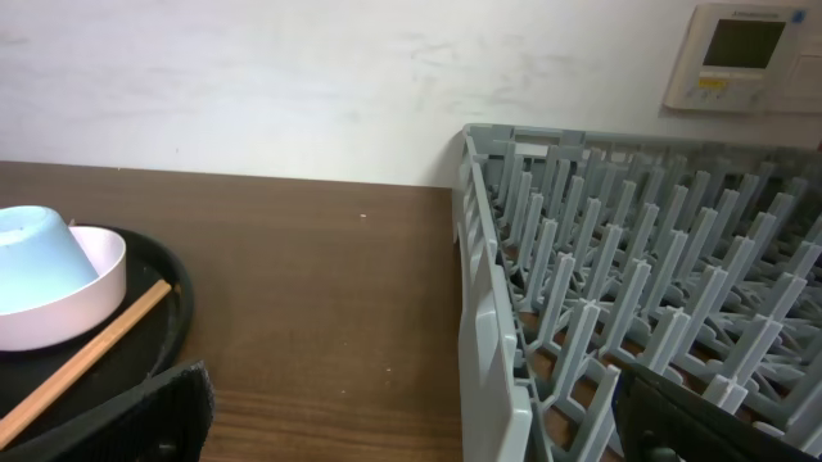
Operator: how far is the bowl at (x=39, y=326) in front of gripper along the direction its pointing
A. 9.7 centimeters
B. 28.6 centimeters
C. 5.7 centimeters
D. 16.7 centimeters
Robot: D.
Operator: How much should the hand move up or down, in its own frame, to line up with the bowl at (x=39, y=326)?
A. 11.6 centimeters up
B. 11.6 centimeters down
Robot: B.
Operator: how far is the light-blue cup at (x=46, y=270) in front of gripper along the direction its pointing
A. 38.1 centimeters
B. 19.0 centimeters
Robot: B.
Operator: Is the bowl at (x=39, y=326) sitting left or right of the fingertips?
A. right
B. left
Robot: B.
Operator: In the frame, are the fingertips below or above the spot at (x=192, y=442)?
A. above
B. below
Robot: A.
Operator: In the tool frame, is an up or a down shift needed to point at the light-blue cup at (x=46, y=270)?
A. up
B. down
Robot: B.
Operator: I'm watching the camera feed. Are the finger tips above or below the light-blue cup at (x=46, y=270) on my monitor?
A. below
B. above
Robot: A.
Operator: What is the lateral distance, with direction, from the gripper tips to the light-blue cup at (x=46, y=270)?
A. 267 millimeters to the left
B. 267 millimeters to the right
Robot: A.
